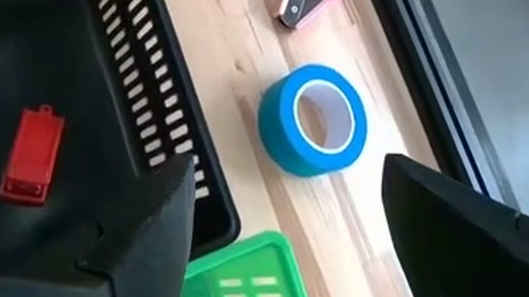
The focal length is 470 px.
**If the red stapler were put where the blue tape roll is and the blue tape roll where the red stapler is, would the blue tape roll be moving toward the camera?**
Yes.

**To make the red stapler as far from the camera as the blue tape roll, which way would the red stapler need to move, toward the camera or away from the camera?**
Away from the camera.

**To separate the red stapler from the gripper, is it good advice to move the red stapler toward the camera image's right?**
No.

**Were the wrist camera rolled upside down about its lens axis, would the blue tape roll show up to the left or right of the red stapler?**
Left.

